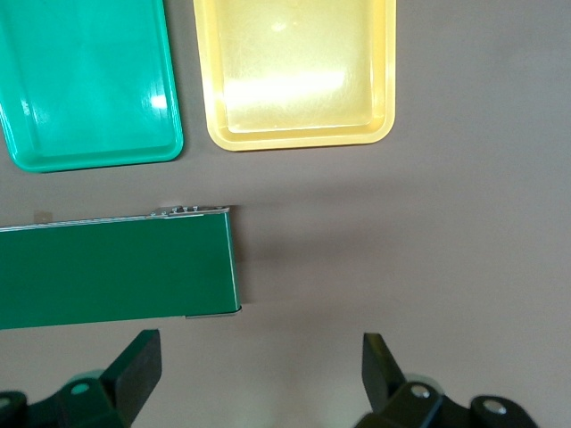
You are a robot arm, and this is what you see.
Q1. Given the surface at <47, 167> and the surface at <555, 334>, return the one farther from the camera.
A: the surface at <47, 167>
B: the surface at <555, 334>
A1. B

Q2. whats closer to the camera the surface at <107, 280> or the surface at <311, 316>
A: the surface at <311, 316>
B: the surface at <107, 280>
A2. B

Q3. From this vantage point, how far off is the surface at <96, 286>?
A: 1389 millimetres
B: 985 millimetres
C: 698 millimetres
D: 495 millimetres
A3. D

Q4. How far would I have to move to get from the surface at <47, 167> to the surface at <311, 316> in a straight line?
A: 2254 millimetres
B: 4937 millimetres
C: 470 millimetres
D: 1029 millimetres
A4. C

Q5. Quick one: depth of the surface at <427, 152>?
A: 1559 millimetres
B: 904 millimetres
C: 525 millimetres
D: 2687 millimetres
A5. C

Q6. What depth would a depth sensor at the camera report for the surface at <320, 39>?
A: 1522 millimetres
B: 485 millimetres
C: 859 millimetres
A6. B

